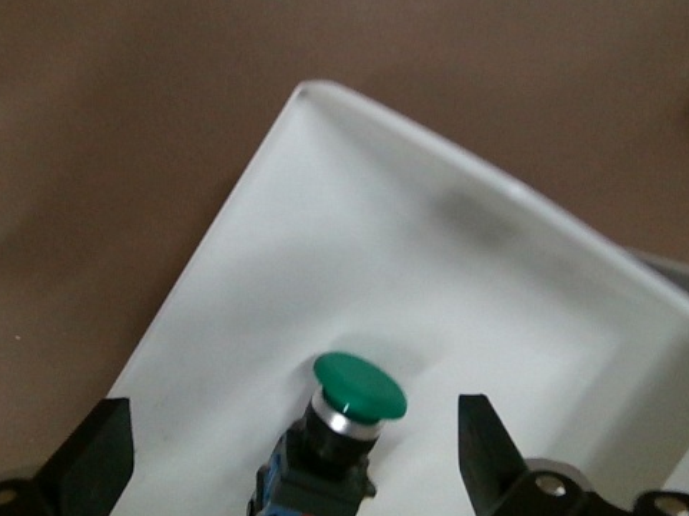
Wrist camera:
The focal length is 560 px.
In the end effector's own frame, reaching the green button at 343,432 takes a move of 1.7 cm right, 5.7 cm down and 8.7 cm forward.
